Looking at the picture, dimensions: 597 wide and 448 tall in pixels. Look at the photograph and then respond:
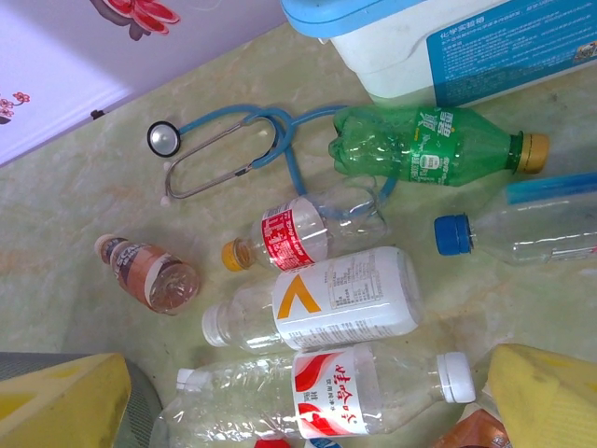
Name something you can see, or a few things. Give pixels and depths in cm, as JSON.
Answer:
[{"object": "blue stethoscope", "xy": [164, 139], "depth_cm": 46.1}, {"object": "red-and-white-labelled bottle", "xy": [345, 392], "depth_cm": 24.6}]

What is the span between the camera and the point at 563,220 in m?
0.238

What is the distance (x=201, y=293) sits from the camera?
15.60 inches

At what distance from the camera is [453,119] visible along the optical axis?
266 mm

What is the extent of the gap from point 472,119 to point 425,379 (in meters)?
0.190

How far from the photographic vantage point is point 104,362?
8.5 cm

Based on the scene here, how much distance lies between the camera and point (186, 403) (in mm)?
335

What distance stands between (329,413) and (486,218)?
17.8 cm

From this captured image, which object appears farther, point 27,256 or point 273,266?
point 27,256

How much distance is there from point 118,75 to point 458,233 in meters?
0.510

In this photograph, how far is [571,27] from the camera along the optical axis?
239 millimetres

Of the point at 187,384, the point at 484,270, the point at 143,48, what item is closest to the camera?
the point at 484,270

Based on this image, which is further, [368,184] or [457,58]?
[368,184]

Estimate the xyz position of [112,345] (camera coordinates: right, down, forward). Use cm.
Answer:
(-22.6, 14.5, 43.2)

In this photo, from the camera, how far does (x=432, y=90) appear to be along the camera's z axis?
0.933 feet

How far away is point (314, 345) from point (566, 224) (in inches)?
7.61

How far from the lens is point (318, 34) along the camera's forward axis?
20.1 centimetres

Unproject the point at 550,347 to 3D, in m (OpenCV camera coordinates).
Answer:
(0.177, 0.087, 0.255)
